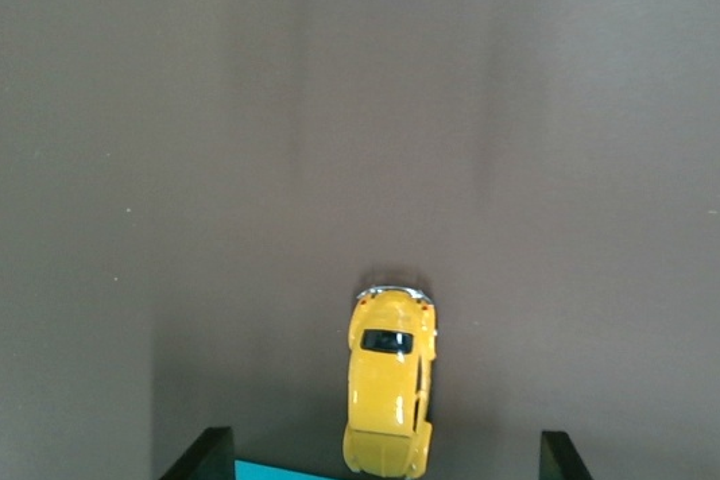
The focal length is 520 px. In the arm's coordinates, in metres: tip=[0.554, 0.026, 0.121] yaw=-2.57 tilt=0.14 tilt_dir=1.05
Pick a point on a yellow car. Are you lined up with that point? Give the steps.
Yellow car: at (391, 331)
Spot straight below the gripper: (429, 329)
Error right in the picture ≈ -0.018 m
Error up in the picture ≈ 0.002 m
Picture right, in the arm's axes = (cos(yaw), sin(yaw)) = (cos(-2.57), sin(-2.57)) = (-0.841, -0.541)
Picture up, in the arm's axes = (-sin(yaw), cos(yaw)) = (0.541, -0.841)
Move = error right × picture right + error up × picture up = -0.018 × (-0.841, -0.541) + 0.002 × (0.541, -0.841) = (0.016, 0.008) m
Goal = tip + move = (0.554, 0.026) + (0.016, 0.008) = (0.570, 0.034) m
Distance to move = √(0.016² + 0.008²) = 0.018 m
Lined up (within 0.02 m)? 0.018 < 0.02, so yes
